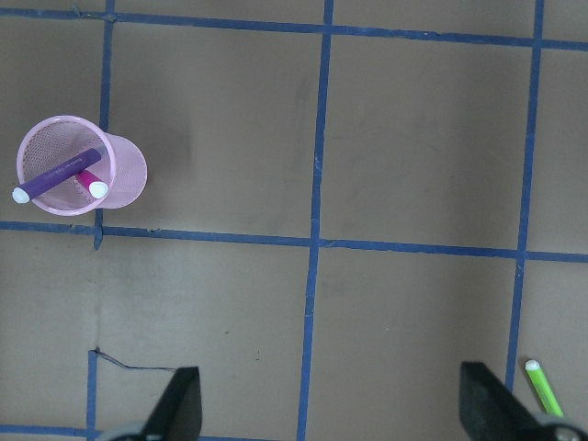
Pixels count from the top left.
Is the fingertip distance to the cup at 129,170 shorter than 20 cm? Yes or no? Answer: no
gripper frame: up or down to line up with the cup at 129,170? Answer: up
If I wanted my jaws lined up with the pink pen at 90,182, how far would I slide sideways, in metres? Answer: left 0.207 m
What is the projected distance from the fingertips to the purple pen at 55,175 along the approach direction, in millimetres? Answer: approx. 237 mm
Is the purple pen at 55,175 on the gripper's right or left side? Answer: left
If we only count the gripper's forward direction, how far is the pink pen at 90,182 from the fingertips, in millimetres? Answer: approx. 251 mm
